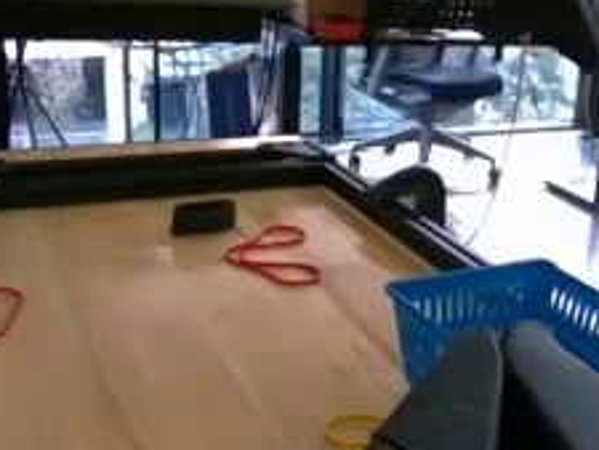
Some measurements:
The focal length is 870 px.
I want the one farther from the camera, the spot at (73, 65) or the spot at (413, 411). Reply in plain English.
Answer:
Between the spot at (413, 411) and the spot at (73, 65), the one that lies farther from the camera is the spot at (73, 65).
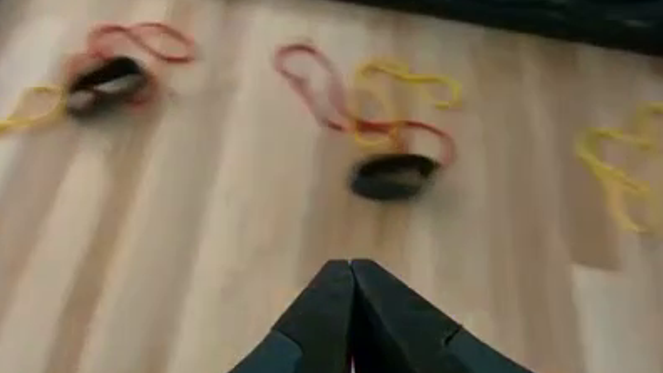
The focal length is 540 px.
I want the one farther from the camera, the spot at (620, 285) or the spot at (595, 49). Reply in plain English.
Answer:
Between the spot at (595, 49) and the spot at (620, 285), the one that lies farther from the camera is the spot at (595, 49).
